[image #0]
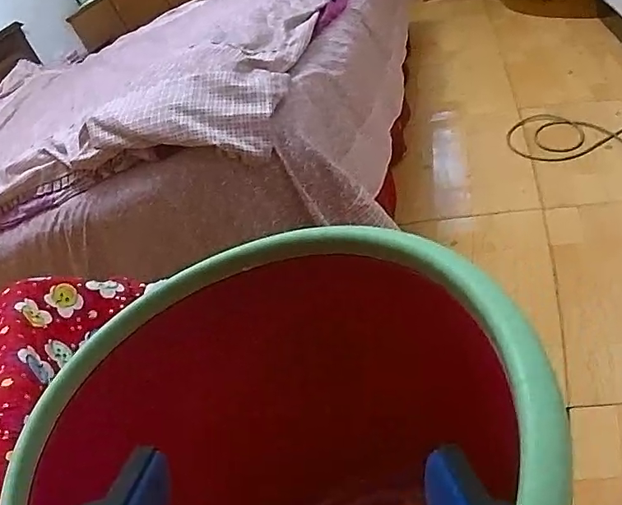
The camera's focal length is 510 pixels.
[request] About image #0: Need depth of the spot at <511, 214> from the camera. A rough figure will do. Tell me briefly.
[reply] Looks like 42 inches.
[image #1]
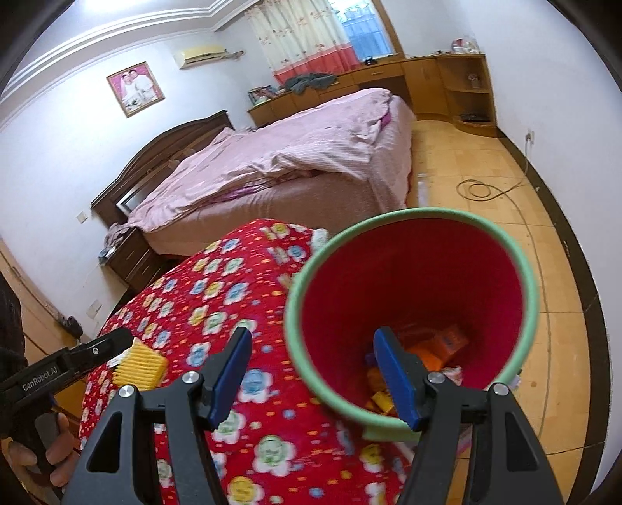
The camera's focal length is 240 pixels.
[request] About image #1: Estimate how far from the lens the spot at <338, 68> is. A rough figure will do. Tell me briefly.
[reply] About 90 inches.
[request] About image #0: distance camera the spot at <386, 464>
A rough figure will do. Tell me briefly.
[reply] Looks like 13 inches.
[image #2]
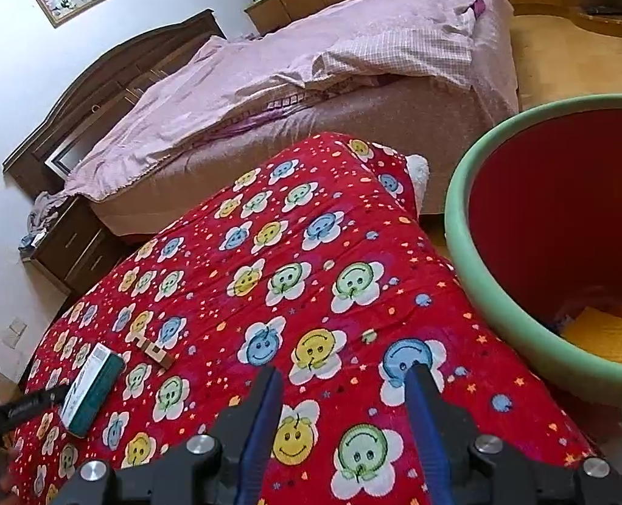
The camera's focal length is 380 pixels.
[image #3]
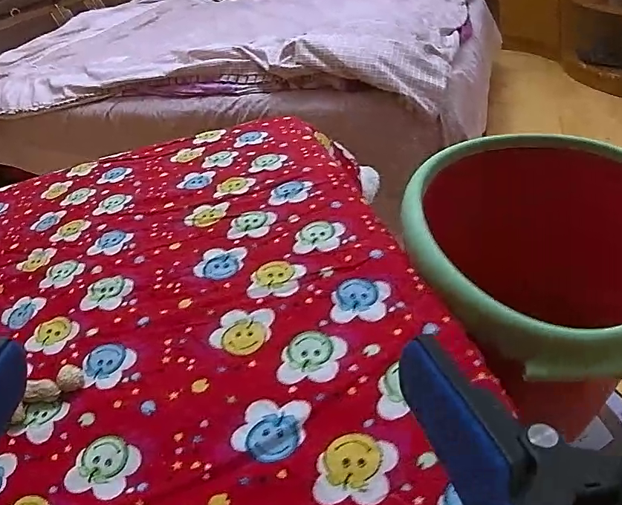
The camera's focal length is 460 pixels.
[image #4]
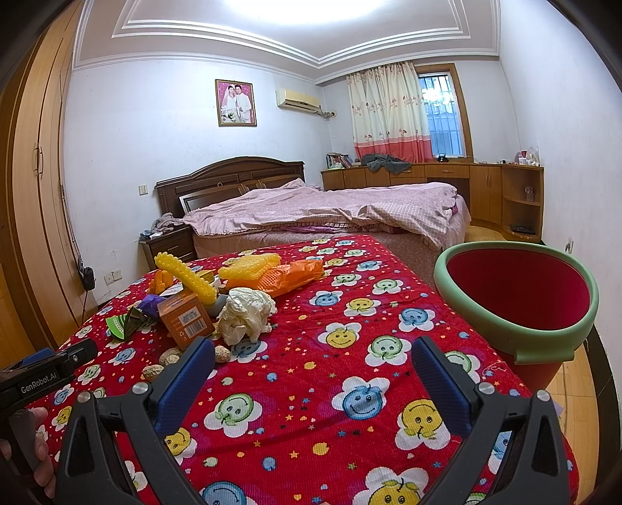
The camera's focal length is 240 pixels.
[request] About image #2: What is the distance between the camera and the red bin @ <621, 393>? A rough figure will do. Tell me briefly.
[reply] Estimated at 5 inches.
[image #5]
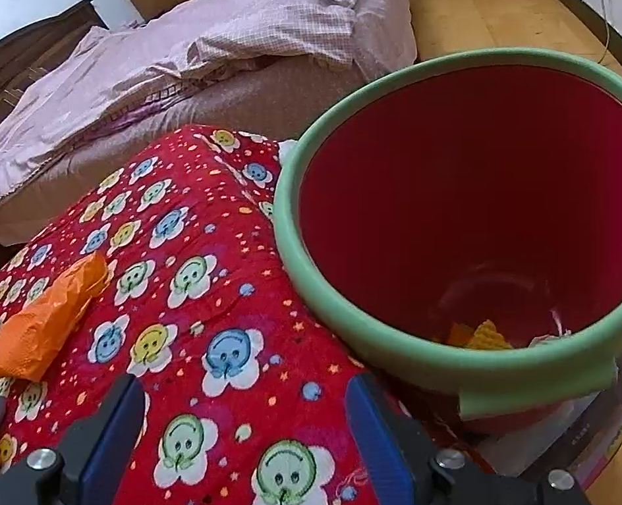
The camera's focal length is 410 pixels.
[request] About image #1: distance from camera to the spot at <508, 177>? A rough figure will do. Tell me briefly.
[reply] The depth is 41 inches.
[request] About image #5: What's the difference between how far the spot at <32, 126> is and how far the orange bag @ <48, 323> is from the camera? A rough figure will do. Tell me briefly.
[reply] It's 51 inches deeper.
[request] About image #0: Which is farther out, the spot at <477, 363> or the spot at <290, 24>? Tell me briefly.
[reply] The spot at <290, 24> is the more distant one.
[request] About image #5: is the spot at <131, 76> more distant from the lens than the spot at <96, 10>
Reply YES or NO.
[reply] NO.
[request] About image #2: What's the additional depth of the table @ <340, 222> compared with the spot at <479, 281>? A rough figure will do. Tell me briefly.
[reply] That's about 4 inches.
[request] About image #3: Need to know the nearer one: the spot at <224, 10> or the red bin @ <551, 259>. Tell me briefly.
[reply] That's the red bin @ <551, 259>.
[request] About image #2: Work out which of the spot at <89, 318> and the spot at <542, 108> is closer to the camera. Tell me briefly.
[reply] The spot at <542, 108>, it seems.
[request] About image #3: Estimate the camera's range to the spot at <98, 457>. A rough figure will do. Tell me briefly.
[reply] Around 8 inches.
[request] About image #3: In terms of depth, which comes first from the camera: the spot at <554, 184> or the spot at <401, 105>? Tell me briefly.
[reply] That would be the spot at <554, 184>.
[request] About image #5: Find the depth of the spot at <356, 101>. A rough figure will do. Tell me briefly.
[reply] Depth: 11 inches.
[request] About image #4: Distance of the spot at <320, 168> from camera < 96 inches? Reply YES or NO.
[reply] NO.
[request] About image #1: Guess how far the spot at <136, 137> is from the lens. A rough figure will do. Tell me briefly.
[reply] Approximately 66 inches.
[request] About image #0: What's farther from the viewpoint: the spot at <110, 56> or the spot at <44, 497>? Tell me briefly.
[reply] The spot at <110, 56> is deeper.
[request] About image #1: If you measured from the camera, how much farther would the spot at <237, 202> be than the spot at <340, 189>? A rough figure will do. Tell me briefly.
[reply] Estimated 10 inches.
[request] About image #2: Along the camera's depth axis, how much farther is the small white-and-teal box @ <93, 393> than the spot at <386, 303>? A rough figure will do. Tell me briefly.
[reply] Close to 3 inches.
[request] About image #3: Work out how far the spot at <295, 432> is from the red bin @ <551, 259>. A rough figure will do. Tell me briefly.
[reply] approx 14 inches
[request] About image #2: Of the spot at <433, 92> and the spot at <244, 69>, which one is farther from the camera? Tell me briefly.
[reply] It's the spot at <244, 69>.
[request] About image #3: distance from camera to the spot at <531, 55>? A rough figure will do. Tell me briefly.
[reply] Somewhere near 100 inches.
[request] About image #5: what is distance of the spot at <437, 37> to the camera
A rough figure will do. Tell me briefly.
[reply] It's 64 inches away.
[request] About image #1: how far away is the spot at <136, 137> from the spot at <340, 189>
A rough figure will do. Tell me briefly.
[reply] The distance is about 95 inches.
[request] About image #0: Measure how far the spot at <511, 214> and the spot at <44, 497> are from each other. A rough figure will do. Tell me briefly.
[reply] About 42 inches, straight-line.
